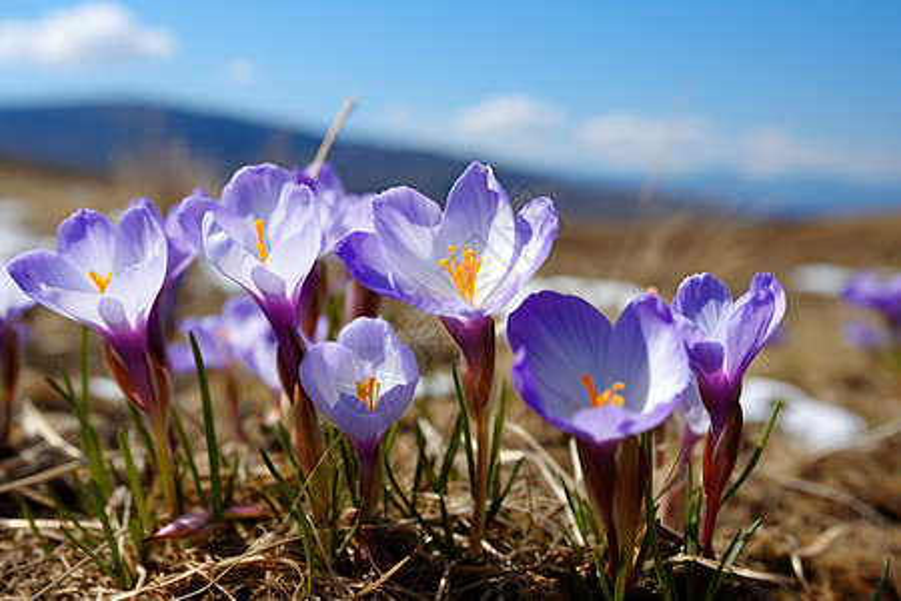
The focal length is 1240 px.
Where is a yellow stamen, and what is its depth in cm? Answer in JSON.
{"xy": [463, 271], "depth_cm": 29.9}
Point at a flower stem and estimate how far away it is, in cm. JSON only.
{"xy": [479, 485], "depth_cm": 31.7}
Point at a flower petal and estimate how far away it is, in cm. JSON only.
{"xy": [557, 351], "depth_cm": 28.1}
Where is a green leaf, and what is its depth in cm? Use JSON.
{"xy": [209, 431], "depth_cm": 34.8}
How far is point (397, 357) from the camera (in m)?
0.307
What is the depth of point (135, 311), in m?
0.319
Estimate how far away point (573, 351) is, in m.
0.283
